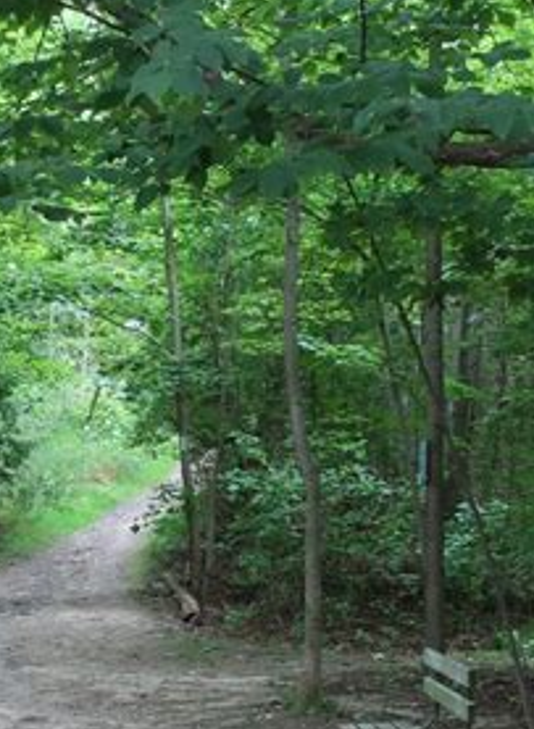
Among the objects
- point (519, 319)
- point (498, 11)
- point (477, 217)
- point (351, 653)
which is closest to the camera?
point (477, 217)

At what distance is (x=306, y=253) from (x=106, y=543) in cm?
1038

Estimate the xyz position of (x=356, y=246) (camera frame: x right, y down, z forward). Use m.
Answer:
(0.40, -0.53, 5.96)

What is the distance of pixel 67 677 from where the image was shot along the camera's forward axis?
11.8m

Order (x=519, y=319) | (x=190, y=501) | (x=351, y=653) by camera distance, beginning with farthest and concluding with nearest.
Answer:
(x=190, y=501) → (x=351, y=653) → (x=519, y=319)

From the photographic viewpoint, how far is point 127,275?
16722 mm

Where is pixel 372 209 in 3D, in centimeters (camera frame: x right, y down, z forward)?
(42, -62, 534)

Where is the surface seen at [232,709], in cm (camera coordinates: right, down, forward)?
(-27, 268, 1047)

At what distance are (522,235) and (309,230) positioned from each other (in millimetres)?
6137

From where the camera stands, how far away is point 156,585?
16851mm

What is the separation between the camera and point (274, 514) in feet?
47.5

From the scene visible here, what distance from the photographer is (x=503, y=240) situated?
19.7ft

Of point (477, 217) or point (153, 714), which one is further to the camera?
point (153, 714)

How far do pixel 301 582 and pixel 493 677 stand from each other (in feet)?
12.0

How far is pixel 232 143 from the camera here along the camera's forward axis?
4203 millimetres

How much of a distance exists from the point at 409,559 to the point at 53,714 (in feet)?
17.9

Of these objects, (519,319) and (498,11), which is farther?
(519,319)

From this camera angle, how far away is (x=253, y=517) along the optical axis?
14.9m

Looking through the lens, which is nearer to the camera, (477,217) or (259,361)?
(477,217)

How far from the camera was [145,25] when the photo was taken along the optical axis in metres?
3.84

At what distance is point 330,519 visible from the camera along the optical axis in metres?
14.7

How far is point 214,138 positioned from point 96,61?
0.85 meters

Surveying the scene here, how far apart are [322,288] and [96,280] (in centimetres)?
493
